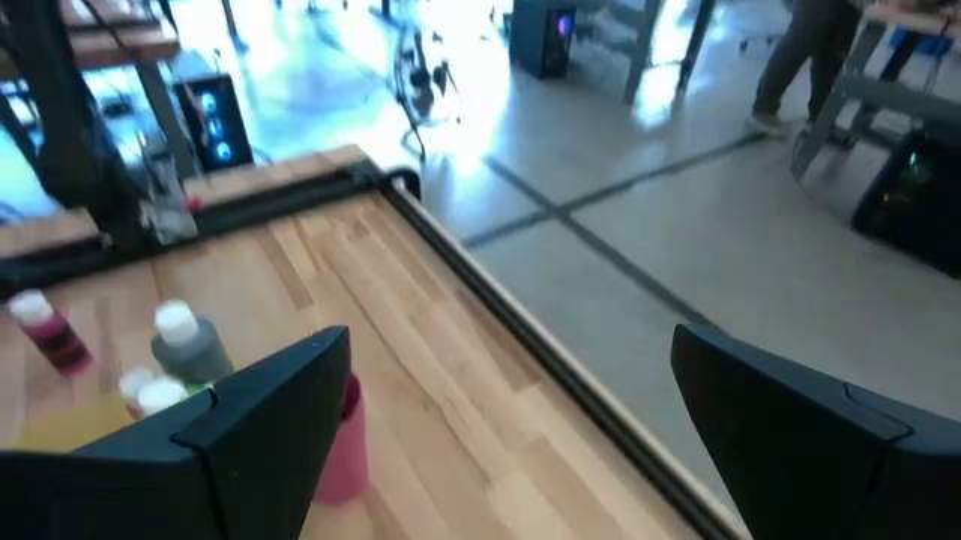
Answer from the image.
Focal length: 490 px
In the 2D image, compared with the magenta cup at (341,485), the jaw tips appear higher.
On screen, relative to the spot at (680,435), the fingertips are higher.
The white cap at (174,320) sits 14.7 inches from the gripper's fingertips.
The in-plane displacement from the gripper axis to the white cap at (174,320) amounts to 9.9 inches left and 4.7 inches down.
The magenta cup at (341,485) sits 14.6 inches from the gripper's fingertips.
